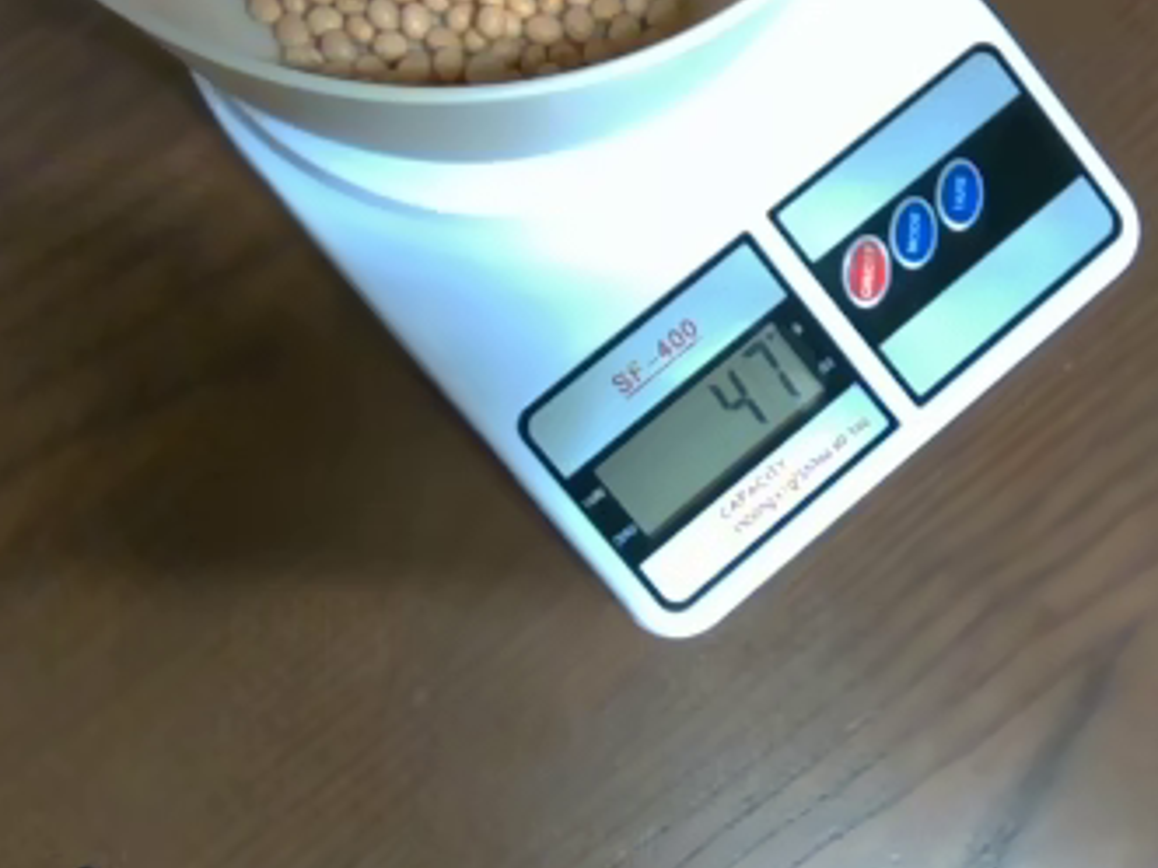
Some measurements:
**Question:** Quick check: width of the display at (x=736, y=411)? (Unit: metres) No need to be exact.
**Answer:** About 0.02 m across.

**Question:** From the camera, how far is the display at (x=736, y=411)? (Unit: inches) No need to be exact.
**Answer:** About 10 in.

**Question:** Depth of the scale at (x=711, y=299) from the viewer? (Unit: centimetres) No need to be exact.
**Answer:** Approximately 25 cm.

